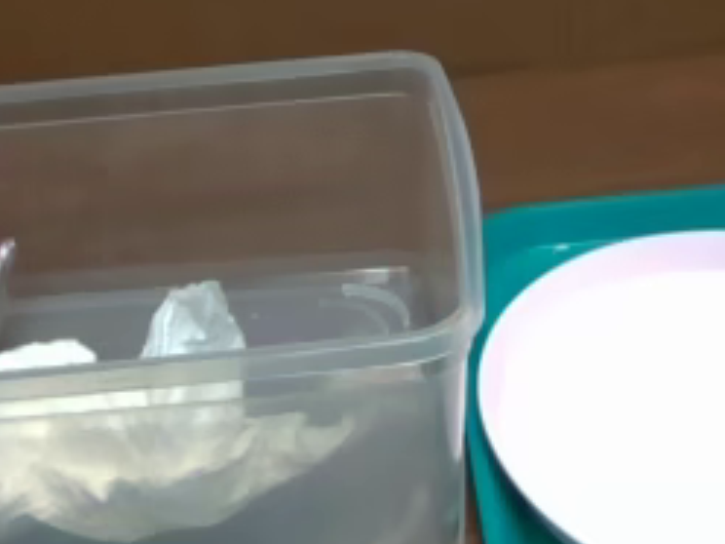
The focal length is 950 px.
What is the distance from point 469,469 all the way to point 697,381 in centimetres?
9.2

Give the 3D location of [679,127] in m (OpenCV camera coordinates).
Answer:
(0.179, -0.082, 0.525)

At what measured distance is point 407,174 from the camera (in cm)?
38.7

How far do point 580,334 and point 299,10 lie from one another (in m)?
0.318

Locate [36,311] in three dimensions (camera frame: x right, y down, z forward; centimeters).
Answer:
(-14.3, 1.7, 42.4)

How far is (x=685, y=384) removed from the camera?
1.127ft

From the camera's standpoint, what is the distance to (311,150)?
38.8 cm

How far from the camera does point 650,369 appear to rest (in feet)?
1.150

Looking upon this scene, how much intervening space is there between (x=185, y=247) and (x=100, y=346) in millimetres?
55

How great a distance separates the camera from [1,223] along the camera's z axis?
0.408 m

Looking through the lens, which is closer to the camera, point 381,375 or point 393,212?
point 381,375

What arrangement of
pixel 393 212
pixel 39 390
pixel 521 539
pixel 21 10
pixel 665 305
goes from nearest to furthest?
pixel 39 390
pixel 521 539
pixel 665 305
pixel 393 212
pixel 21 10

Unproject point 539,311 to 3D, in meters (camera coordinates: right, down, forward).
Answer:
(0.068, 0.015, 0.367)

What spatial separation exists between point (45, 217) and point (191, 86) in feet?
0.299

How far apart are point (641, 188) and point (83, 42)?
357mm

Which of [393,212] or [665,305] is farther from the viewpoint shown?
[393,212]

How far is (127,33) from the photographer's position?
0.596 meters

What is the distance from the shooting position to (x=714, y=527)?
11.51 inches

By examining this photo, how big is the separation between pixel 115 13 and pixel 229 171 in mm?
249

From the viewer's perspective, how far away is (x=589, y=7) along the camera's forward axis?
594 millimetres

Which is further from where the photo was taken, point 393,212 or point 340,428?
point 393,212

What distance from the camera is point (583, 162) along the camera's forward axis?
50.4 centimetres

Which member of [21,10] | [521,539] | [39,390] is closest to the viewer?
[39,390]
